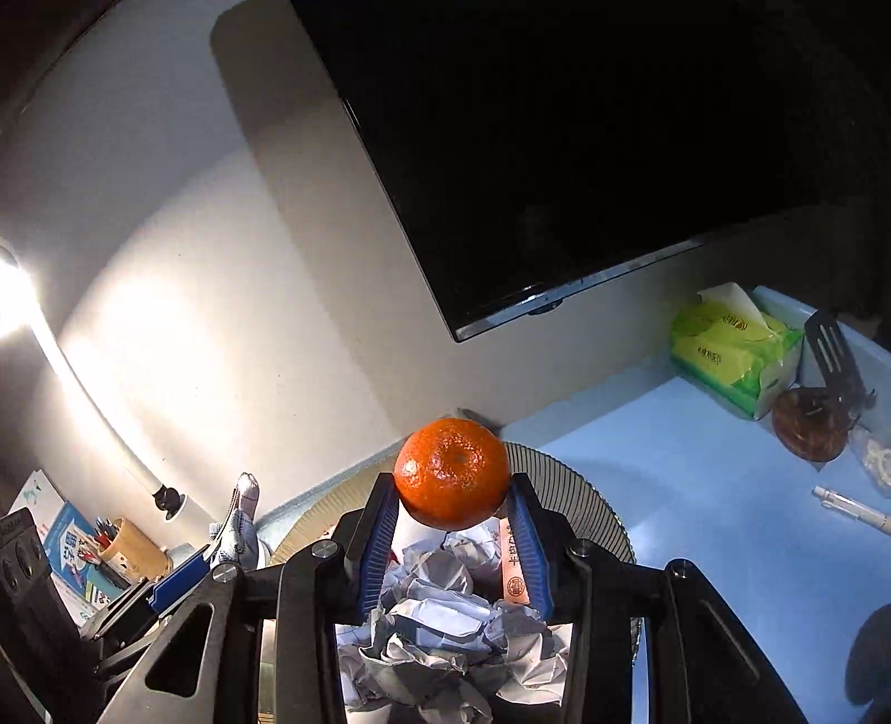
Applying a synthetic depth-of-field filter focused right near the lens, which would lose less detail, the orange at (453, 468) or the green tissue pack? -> the orange
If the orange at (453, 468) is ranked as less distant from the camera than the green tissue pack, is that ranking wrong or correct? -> correct
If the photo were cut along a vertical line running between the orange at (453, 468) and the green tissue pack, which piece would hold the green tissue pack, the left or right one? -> right
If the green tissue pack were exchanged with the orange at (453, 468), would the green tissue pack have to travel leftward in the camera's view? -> yes
